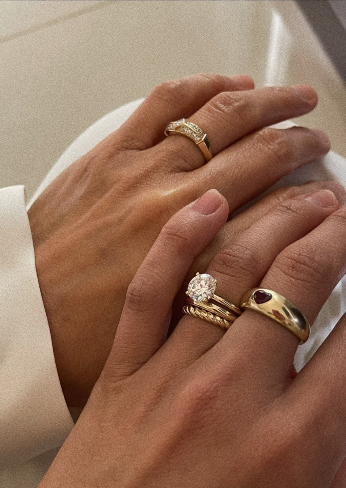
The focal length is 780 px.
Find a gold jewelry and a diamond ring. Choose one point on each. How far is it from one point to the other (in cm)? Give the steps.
Gold jewelry: at (277, 310), depth ≈ 20.7 cm
Diamond ring: at (209, 300), depth ≈ 21.3 cm
Gap across the image ≈ 1.8 cm
Depth gap = 21.3 − 20.7 = 0.6 cm
Straight-line distance = √(gap across the image² + depth gap²) = √(1.8² + 0.6²) = 1.9 cm
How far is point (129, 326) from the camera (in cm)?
21.7
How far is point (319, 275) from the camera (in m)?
0.215
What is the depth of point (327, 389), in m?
0.203
